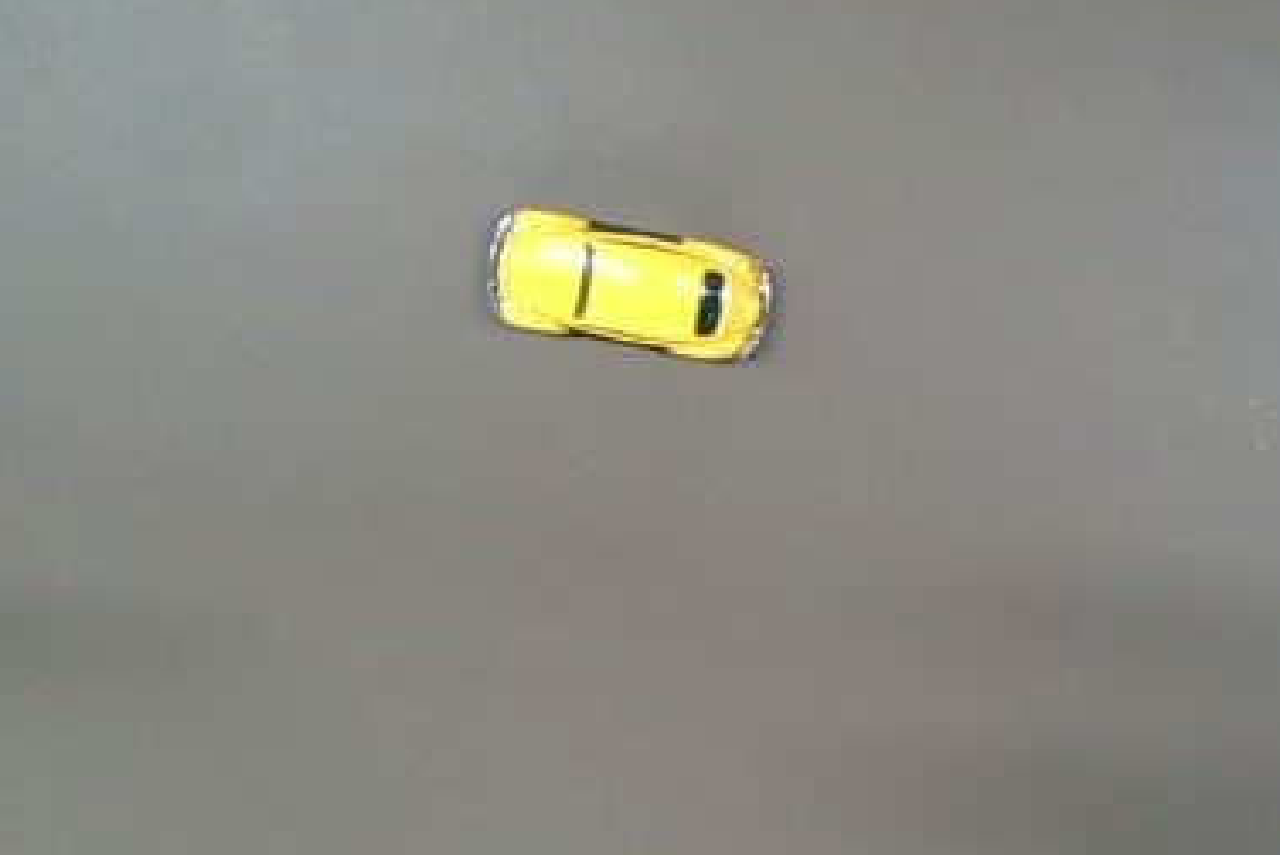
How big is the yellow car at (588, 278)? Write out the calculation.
True size ≈ 11.2 cm
Edges: (488, 262), (766, 308)
Size in pixels = √((766 - 488)² + (308 - 262)²) = 282 px
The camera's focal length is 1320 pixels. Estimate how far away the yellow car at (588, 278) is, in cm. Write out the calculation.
Depth = focal length × true size / size in pixels = 1320 × 11.2 / 282 = 52.4 cm
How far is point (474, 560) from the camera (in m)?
0.568
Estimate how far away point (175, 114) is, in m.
0.530
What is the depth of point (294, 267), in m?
0.543
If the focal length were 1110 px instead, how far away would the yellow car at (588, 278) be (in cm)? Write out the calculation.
Depth = focal length × true size / size in pixels = 1110 × 11.2 / 282 = 44.1 cm
